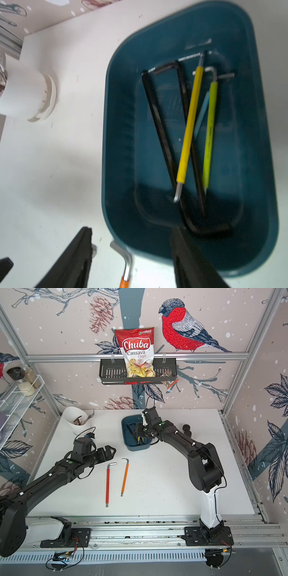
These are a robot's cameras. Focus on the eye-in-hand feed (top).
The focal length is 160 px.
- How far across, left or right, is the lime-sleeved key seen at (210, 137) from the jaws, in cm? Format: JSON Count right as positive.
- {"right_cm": 9.9}
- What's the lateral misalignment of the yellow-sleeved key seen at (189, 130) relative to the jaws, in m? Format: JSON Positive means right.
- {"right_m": 0.075}
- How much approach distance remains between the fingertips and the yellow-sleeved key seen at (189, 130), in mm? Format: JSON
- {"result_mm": 128}
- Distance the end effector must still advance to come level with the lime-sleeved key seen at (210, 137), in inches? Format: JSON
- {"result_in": 4.7}
